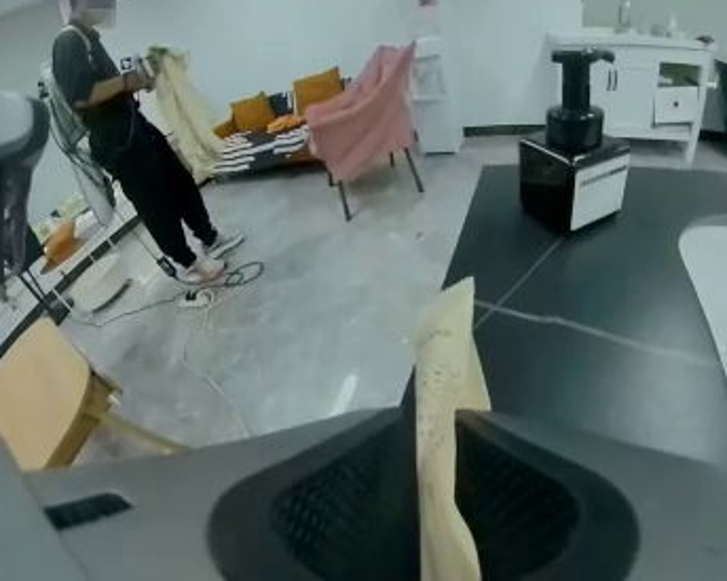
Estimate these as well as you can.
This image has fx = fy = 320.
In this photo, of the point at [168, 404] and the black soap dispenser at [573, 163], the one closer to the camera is the black soap dispenser at [573, 163].
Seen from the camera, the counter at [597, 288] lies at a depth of 19 cm.
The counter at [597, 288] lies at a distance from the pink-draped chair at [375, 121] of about 171 cm.
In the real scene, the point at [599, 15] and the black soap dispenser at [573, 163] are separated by 258 cm, point to point.
